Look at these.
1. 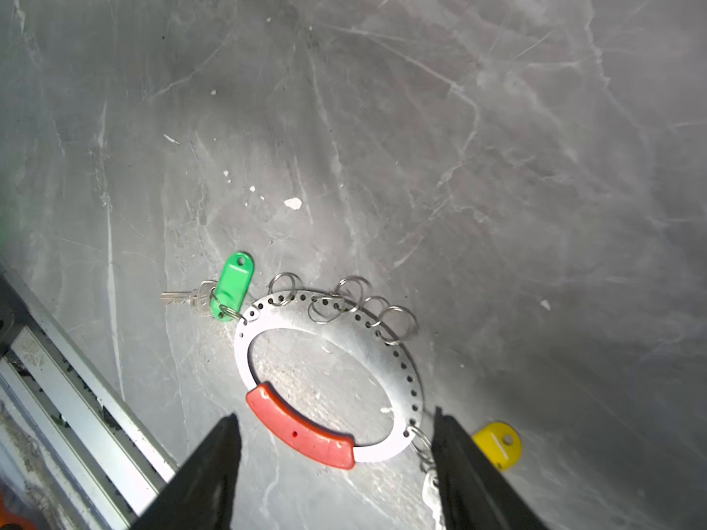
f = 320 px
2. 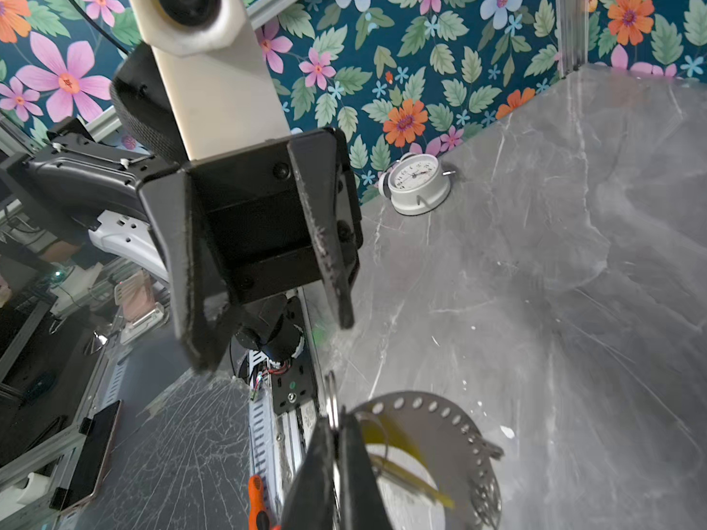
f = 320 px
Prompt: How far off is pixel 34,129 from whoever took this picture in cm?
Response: 52.8 cm

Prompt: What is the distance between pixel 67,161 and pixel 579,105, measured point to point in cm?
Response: 79.0 cm

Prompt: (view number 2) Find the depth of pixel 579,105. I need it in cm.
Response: 61.4 cm

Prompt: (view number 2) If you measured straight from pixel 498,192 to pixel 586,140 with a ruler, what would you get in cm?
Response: 16.1 cm

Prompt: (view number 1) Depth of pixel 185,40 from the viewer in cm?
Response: 26.8 cm

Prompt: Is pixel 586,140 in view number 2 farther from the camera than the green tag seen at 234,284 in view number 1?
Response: yes

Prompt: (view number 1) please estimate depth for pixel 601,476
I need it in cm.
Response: 19.1 cm

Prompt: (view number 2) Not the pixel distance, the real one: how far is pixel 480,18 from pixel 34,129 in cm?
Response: 85.9 cm

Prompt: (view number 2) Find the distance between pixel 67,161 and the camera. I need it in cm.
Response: 29.8 cm

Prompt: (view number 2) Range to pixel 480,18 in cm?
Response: 64.0 cm

